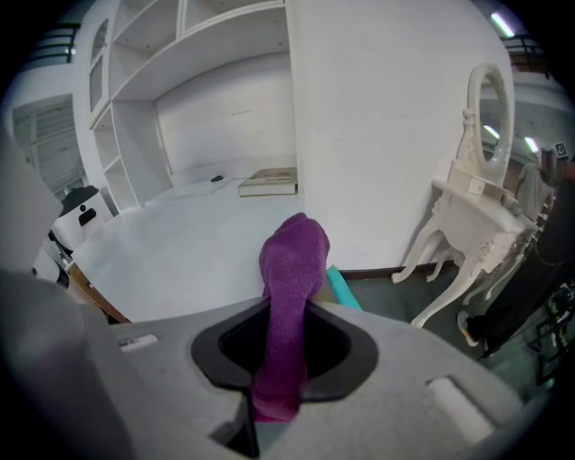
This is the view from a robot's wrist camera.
What's the 3D distance pixel (372, 141) to the flat book at (269, 182)?
[A] 90.5 centimetres
[B] 342.9 centimetres
[C] 46.5 centimetres
[D] 176.1 centimetres
=> [C] 46.5 centimetres
What's the 3D distance pixel (267, 168) to the purple cloth at (291, 295)?
[A] 54.2 centimetres
[B] 96.6 centimetres
=> [A] 54.2 centimetres
What's the 3D distance pixel (173, 246) to pixel (358, 137)?
[A] 301.8 centimetres
[B] 31.5 centimetres
[C] 142.1 centimetres
[D] 66.9 centimetres
=> [D] 66.9 centimetres
What's the 3D distance pixel (251, 140) to pixel (279, 259)?
[A] 13.1 centimetres
[B] 56.6 centimetres
[C] 6.3 centimetres
[D] 27.2 centimetres
=> [B] 56.6 centimetres
Is the gap between the camera and pixel (358, 137) smaller than 90 centimetres?
[A] Yes
[B] No
=> [A] Yes
Which is at less depth: pixel (173, 246) or the flat book at (269, 182)?
[A] pixel (173, 246)
[B] the flat book at (269, 182)
=> [A] pixel (173, 246)
I need to know if the purple cloth at (291, 295) is closer than 5 centimetres to the camera.
[A] Yes
[B] No
=> [B] No
Would you say pixel (274, 260) lies more than 4.6 centimetres from where the camera is?
[A] Yes
[B] No
=> [A] Yes
